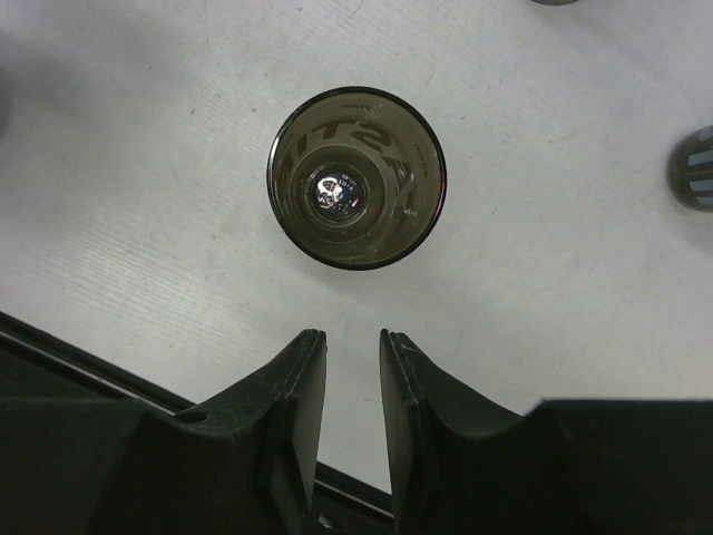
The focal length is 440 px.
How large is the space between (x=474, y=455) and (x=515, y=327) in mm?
309

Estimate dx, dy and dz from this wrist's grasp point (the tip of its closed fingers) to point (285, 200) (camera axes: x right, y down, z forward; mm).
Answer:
(-34, -54, 88)

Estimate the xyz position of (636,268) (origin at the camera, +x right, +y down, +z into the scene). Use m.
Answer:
(0.223, 0.002, 0.343)

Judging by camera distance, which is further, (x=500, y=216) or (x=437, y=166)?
(x=500, y=216)

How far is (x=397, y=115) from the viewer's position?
22.2 cm

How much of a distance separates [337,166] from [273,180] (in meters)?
0.100

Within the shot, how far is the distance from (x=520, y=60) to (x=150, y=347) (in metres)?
0.330

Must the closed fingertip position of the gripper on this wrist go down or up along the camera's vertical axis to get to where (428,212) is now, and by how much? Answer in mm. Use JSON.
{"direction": "up", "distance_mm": 46}

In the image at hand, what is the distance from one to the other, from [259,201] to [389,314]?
12.1 cm

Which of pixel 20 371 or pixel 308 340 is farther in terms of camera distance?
pixel 20 371

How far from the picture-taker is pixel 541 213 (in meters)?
0.327

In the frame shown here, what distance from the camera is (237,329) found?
301 mm

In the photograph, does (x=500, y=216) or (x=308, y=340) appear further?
(x=500, y=216)

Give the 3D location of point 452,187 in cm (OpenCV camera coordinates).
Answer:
(7.1, -5.6, 31.6)

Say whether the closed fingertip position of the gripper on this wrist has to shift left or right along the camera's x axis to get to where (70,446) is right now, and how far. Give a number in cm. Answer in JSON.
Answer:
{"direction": "left", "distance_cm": 1.7}

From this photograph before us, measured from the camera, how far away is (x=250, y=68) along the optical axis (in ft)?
0.949

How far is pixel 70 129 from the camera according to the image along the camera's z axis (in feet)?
0.905

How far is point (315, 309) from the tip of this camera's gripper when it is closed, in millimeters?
161

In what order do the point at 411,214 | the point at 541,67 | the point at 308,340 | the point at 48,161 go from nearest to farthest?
1. the point at 308,340
2. the point at 411,214
3. the point at 48,161
4. the point at 541,67

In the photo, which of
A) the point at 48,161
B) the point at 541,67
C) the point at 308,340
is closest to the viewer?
the point at 308,340

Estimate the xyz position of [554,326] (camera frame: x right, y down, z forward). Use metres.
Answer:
(0.154, 0.046, 0.336)

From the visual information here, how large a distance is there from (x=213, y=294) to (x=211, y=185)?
0.073 meters

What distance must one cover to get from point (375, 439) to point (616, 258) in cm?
23.2

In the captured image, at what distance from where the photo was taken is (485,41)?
311 mm

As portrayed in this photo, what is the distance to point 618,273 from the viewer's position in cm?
34.1

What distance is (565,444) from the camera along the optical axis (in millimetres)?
31

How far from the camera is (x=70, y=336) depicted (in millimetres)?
286
